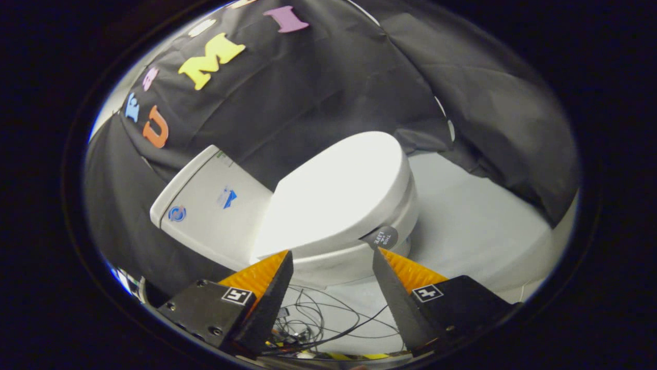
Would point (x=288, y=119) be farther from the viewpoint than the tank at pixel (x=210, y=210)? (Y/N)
Y

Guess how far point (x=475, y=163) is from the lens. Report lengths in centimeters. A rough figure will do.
57 centimeters

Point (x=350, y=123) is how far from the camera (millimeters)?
908 millimeters

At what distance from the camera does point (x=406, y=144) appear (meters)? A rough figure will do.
0.92 meters

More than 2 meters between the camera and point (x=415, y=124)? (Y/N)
N

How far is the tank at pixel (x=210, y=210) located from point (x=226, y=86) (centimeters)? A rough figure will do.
77 centimeters

